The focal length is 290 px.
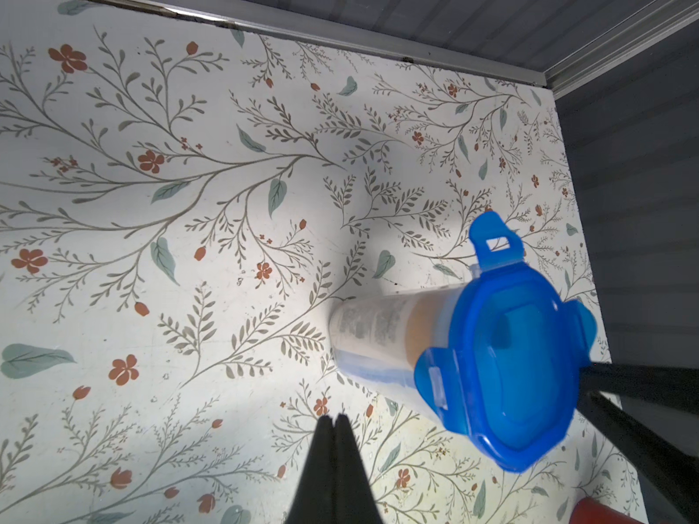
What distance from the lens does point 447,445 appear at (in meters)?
0.299

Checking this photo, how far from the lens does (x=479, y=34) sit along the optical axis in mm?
394

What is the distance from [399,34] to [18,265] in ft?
1.352

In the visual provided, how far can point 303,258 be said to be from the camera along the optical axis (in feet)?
0.808

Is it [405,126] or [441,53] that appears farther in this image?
[441,53]

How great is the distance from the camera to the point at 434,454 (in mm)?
290

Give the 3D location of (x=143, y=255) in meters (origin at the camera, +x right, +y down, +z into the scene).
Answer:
(-0.139, -0.004, 0.189)

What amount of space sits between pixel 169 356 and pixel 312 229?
0.138 m

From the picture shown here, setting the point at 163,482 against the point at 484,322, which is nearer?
the point at 484,322

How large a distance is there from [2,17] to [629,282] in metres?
0.748

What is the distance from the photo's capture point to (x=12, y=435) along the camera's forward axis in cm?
14.8

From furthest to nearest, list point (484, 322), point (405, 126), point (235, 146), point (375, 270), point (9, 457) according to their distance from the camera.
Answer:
1. point (405, 126)
2. point (375, 270)
3. point (235, 146)
4. point (9, 457)
5. point (484, 322)

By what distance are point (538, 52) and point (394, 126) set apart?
324mm

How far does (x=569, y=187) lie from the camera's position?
0.479 metres

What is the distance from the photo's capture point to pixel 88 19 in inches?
7.38

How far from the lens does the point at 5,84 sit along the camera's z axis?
16.3 cm

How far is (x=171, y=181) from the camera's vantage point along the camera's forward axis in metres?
0.202

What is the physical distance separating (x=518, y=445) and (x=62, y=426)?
0.240 metres

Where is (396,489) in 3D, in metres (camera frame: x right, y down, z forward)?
(0.040, 0.189, 0.265)

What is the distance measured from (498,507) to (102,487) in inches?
14.27

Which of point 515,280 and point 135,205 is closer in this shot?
point 515,280

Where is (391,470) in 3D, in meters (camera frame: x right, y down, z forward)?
(0.036, 0.173, 0.264)

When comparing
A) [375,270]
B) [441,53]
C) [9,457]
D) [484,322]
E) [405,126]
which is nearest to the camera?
[484,322]
